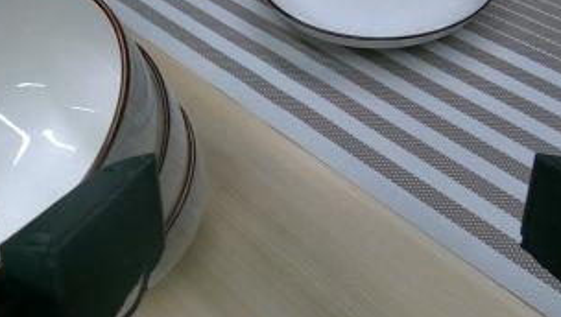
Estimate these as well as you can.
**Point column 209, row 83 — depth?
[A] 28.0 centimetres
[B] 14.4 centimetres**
[A]

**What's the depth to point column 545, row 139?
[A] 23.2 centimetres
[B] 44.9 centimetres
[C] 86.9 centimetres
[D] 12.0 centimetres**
[A]

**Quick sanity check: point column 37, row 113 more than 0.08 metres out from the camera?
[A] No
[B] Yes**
[B]

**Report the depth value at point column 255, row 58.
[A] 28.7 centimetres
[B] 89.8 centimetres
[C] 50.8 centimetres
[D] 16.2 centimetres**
[A]

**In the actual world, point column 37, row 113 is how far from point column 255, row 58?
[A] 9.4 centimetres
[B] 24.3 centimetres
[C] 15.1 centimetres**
[C]

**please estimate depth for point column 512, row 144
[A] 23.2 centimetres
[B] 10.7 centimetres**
[A]

